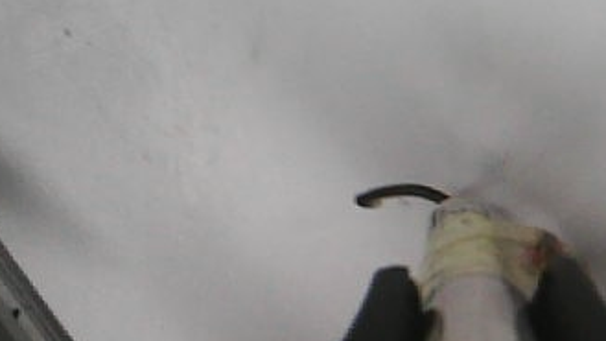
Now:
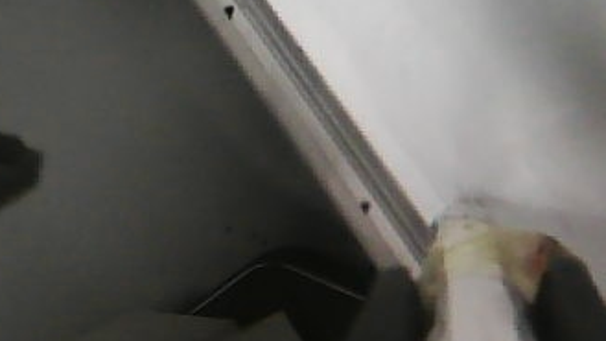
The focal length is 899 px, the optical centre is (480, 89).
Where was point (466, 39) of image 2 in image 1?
[187, 331]
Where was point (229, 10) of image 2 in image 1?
[16, 312]
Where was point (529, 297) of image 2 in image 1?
on the gripper
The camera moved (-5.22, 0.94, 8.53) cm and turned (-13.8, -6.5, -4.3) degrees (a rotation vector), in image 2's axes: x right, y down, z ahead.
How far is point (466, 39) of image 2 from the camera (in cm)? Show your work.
In image 1: (187, 331)
Lens distortion: small
Without the rotation = (187, 331) rotated by (13.8, 6.5, 4.3) degrees = (296, 88)
Disparity in x = 296 - 466 = -170 px
Pixels from centre = 296 - 480 = -184 px
Depth = (focal length * move right - pixels from centre * move ahead) / disparity = (899 * (-5.22) - (-184) * 8.53) / (-170) = (-4692.78 - (-1569.52)) / (-170) = -3123.26 / (-170) = 18.4 cm
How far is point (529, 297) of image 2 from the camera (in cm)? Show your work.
In image 1: it moves with the camera, so can't triangulate
Depth by eye ≈ 10.9 cm
